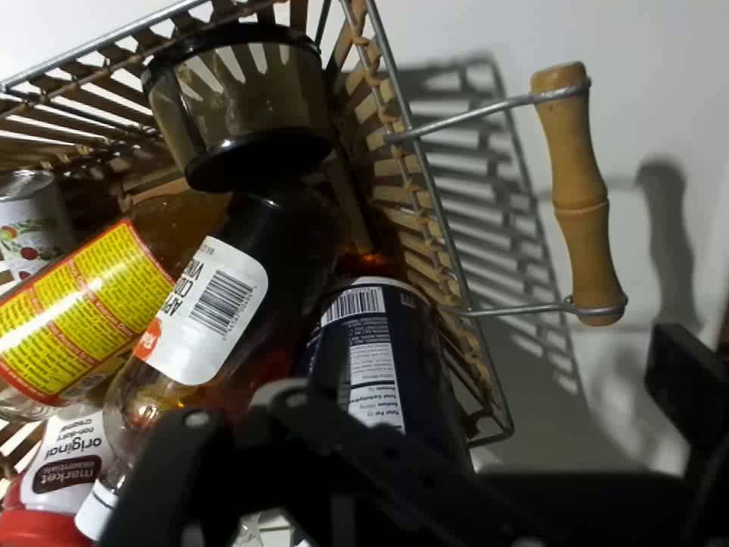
<question>Between pixel <467, 247> and pixel <137, 503>, what's closest to the camera? Answer in JSON.</question>
<answer>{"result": "pixel <137, 503>"}</answer>
<question>Between pixel <619, 235> and pixel <240, 22>, what's closest to the camera? Answer in JSON.</question>
<answer>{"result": "pixel <240, 22>"}</answer>
<question>Between pixel <500, 55> and pixel <548, 463>, what's closest to the camera? Answer in JSON.</question>
<answer>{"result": "pixel <500, 55>"}</answer>
<question>From this vantage point, how far off is pixel <21, 299>? (Unit: centimetres) Answer in JSON.</question>
<answer>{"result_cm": 29.7}</answer>
